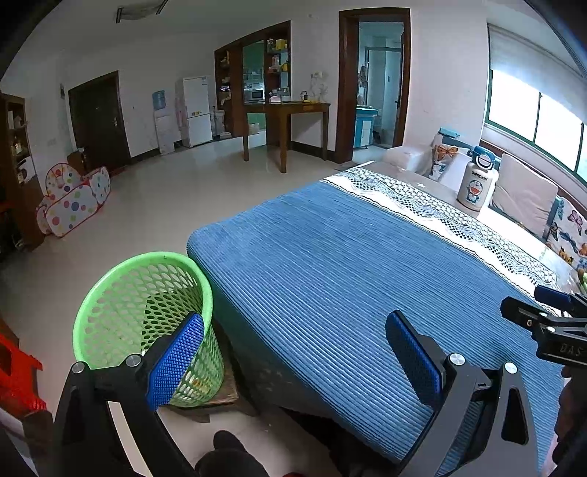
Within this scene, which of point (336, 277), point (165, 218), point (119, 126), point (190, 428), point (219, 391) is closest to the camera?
point (336, 277)

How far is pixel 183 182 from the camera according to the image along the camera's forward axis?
2311mm

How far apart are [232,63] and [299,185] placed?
330.8 centimetres

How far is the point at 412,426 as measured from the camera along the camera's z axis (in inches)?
5.55

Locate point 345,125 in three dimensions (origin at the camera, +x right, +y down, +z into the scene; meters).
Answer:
(0.643, -1.516, 2.413)

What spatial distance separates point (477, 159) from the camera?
39.8 centimetres

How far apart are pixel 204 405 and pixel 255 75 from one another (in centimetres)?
528.5

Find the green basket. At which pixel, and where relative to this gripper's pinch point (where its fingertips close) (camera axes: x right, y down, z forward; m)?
(146, 312), offset (-0.314, 0.100, 0.270)

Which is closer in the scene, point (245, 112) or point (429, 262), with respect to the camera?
point (429, 262)

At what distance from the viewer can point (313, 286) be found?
0.28 meters

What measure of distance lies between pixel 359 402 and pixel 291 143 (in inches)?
134.61

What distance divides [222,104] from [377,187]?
4.72 m

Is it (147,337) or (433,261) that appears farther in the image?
(147,337)

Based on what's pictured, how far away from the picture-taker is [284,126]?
209.7cm

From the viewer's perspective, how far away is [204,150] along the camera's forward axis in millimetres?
3358

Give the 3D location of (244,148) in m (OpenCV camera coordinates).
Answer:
(-0.619, -1.321, 2.681)

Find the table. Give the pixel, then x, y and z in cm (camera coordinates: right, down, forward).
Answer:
[330, 275], at (5.0, 3.4, 29.5)

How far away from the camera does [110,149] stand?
9.402ft

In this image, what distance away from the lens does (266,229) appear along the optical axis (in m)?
0.37
